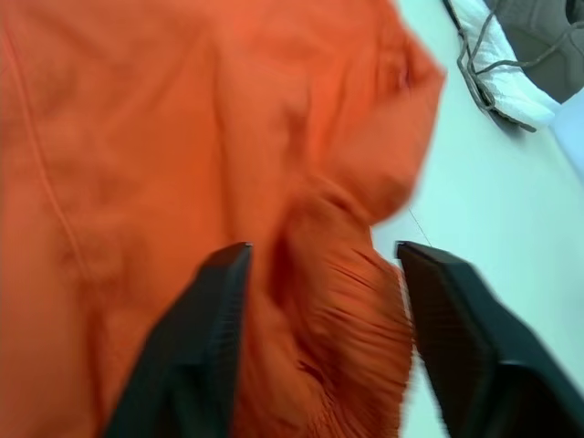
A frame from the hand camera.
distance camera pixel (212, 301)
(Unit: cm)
7.0 cm
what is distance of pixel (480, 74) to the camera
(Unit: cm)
38.7 cm
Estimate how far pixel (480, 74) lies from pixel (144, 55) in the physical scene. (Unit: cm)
37.4 cm
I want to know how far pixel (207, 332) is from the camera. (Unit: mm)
64 mm
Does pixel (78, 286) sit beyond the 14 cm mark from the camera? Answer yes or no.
No
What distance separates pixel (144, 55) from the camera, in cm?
14.3 cm
